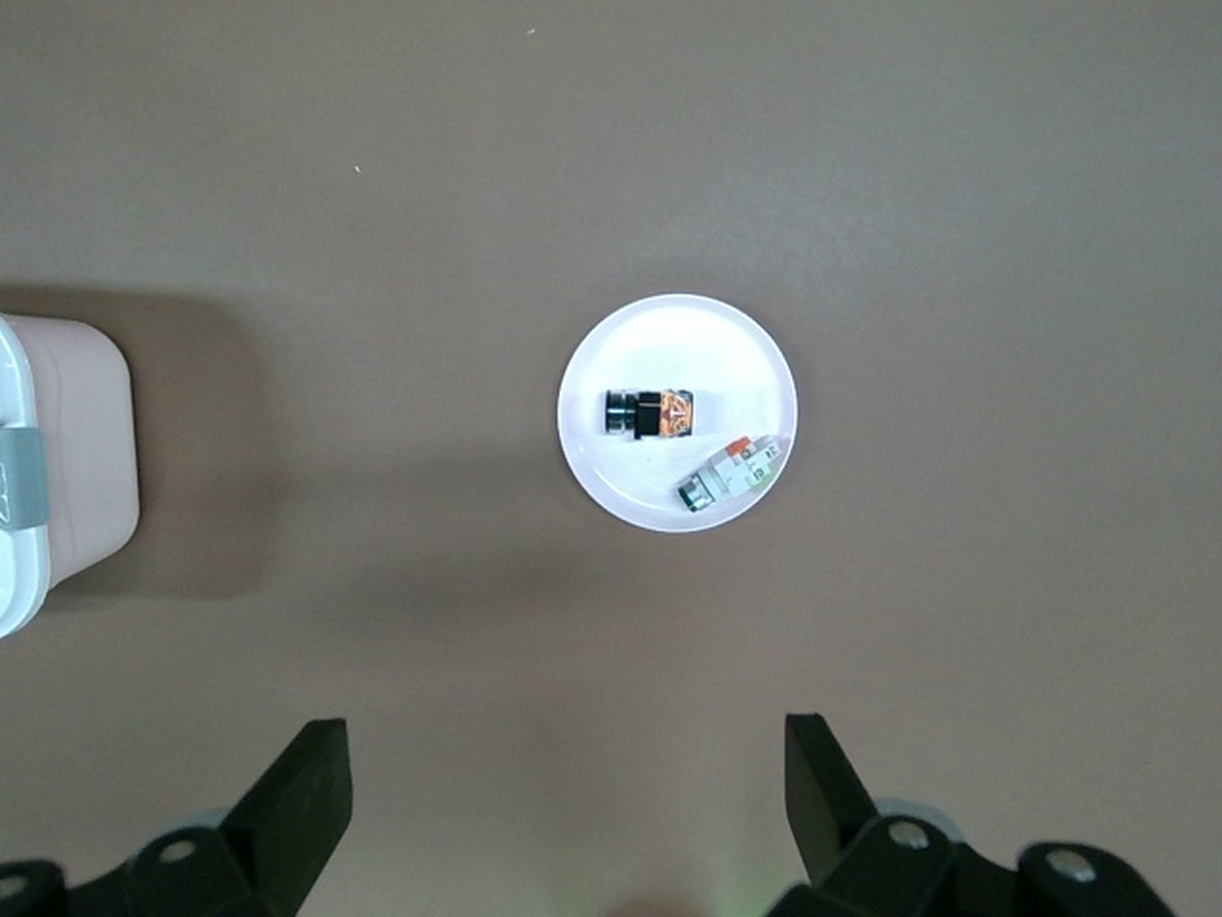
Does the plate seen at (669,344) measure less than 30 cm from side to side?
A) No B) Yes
B
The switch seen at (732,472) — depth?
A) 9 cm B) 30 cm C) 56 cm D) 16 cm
C
